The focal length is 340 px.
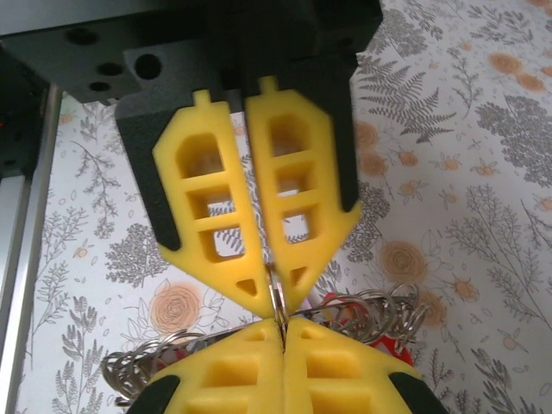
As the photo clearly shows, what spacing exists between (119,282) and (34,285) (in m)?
0.07

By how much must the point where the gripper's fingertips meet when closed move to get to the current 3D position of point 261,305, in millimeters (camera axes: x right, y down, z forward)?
(-6, -8, 2)

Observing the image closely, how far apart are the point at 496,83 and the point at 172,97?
18.09 inches

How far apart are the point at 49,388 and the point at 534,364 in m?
0.36

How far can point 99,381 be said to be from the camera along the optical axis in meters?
0.24

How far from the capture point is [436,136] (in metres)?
0.37

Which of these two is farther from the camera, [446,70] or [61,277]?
[446,70]

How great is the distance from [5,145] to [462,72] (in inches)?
20.75

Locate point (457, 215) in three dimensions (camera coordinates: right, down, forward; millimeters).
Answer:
(169, 8, 317)

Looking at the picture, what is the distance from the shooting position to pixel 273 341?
0.08 m

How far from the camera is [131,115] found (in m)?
0.08

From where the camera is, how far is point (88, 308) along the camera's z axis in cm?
26.9

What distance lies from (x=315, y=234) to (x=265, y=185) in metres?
0.02

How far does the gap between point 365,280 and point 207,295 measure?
5.19 inches

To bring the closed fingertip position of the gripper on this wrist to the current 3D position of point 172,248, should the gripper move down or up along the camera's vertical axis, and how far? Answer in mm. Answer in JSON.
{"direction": "up", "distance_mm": 25}

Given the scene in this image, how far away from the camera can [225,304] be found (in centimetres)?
27.2

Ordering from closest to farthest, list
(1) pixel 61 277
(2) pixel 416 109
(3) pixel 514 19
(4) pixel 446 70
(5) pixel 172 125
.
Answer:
(5) pixel 172 125
(1) pixel 61 277
(2) pixel 416 109
(4) pixel 446 70
(3) pixel 514 19

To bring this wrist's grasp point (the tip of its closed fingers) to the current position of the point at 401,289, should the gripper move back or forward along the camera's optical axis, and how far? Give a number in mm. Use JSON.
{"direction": "forward", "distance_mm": 188}

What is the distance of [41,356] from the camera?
0.822 ft

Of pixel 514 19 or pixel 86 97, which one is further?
pixel 514 19

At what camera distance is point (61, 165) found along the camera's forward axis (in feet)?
1.11

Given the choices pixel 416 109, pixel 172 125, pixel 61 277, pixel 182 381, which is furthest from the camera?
pixel 416 109

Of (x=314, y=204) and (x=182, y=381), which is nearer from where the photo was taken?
(x=182, y=381)

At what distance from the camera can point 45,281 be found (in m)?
0.28

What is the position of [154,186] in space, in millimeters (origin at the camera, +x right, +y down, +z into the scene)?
(-31, -5, 84)

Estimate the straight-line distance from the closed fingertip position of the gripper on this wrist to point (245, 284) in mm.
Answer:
17

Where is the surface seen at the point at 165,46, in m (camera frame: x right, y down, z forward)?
(-0.027, -0.039, 0.081)
